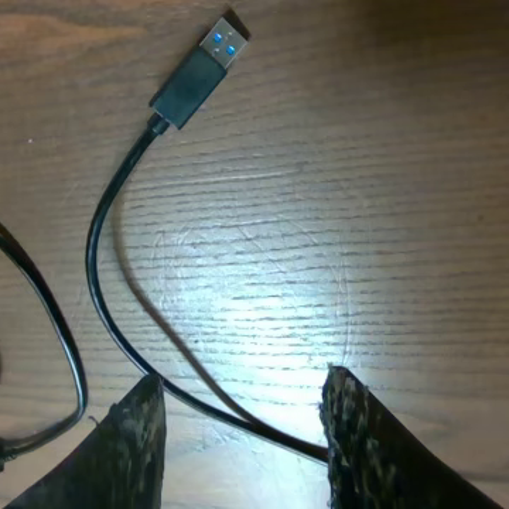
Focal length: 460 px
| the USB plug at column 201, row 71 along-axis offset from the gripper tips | 4.1 inches |
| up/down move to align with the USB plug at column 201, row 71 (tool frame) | 2.4 inches up |
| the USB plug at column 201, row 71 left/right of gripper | Left |
